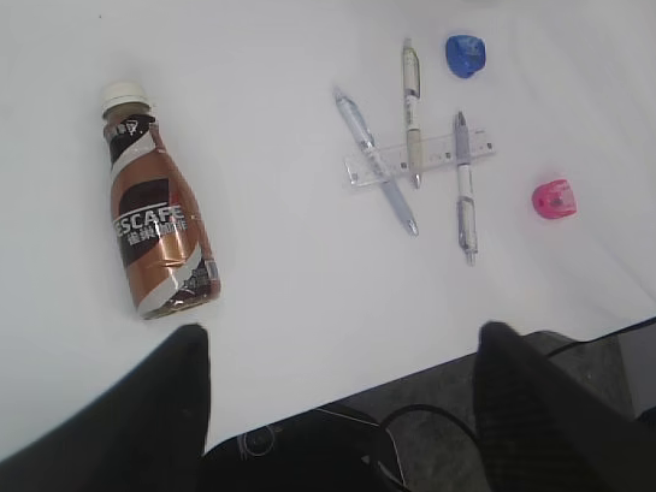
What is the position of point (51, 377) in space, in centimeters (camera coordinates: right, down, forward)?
(-18.3, 8.6, 40.3)

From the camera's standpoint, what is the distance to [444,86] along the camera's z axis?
58.0 centimetres

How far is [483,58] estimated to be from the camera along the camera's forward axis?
58.2 centimetres

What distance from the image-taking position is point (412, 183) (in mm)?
541

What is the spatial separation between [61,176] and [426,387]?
3.923 feet

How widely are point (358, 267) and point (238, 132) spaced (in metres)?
0.15

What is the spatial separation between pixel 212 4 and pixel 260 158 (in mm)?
140

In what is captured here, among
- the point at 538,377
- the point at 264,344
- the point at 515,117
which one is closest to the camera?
the point at 538,377

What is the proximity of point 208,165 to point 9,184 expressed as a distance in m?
0.14

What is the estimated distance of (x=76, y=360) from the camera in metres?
0.41

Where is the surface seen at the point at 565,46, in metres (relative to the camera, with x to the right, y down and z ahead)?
(0.267, -0.225, 0.657)

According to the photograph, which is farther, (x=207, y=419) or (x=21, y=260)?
(x=21, y=260)

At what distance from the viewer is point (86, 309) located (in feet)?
1.37

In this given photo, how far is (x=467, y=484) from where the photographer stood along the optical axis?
147.0cm

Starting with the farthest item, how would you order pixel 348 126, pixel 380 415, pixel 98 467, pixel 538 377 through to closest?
pixel 380 415
pixel 348 126
pixel 538 377
pixel 98 467

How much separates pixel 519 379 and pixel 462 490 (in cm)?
150.6

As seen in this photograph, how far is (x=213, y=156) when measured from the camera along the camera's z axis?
1.552 feet

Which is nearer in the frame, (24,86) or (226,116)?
(24,86)

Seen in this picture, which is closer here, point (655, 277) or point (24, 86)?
point (24, 86)

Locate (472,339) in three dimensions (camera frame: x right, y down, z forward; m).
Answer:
(0.130, 0.084, 0.539)

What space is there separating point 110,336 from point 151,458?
0.36 meters

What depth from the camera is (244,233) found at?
472mm

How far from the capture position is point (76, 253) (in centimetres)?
42.2
